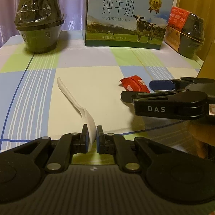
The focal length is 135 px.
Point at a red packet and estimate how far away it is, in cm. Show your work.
Location: (134, 84)
Edge pixels: (119, 81), (145, 84)
Size in pixels = √((145 − 119)² + (84 − 81)²) = 26 px
Physical size ≈ 4.8 cm
Depth = focal length × physical size ÷ size in pixels = 135 × 4.8 ÷ 26 = 24.9 cm
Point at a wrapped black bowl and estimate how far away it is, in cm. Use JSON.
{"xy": [40, 26], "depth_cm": 25.9}
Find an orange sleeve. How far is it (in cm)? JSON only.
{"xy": [173, 37], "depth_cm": 42.7}
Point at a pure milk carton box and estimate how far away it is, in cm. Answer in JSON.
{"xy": [125, 17], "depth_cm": 32.6}
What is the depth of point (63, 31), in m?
0.471
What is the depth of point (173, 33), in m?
0.414
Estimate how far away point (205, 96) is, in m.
0.100
